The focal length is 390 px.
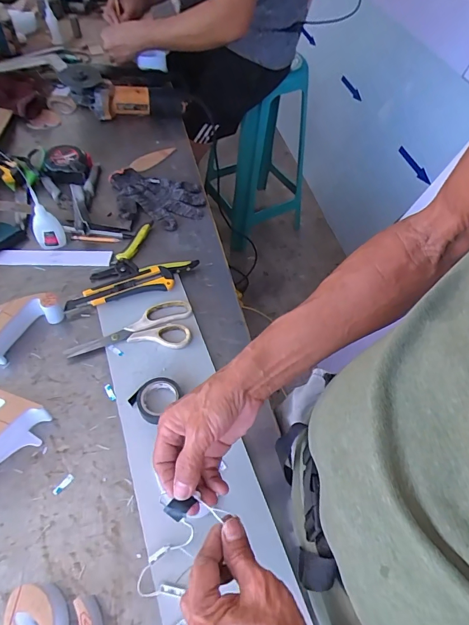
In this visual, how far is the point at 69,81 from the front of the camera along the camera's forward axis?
0.845 metres

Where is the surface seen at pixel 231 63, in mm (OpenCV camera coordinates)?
(-9, -691, 1073)

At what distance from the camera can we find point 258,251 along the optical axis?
170.6 centimetres

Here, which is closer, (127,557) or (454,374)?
(454,374)

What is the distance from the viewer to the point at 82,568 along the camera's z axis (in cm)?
40.8

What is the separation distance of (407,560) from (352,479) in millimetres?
53

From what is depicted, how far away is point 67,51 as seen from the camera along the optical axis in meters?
1.048

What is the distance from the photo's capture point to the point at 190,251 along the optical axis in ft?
2.260

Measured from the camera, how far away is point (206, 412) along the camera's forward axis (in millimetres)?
351

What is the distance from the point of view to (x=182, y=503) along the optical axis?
354 millimetres

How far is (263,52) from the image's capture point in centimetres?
109.9

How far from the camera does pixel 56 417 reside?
1.637 feet

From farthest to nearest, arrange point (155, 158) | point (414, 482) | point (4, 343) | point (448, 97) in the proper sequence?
1. point (448, 97)
2. point (155, 158)
3. point (4, 343)
4. point (414, 482)

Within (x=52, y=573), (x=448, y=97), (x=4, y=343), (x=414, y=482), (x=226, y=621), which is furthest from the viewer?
(x=448, y=97)

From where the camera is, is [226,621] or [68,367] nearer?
[226,621]

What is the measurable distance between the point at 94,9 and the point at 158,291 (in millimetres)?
1127

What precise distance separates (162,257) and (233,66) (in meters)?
0.734

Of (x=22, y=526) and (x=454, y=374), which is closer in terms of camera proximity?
(x=454, y=374)

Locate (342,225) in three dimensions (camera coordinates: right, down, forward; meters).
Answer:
(0.511, -0.411, 1.829)

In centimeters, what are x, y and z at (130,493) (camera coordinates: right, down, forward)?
(-12.1, 21.1, 45.1)

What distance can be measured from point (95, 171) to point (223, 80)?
22.27 inches

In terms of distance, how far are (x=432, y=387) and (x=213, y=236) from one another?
0.523 metres

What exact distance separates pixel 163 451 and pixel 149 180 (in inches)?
22.57
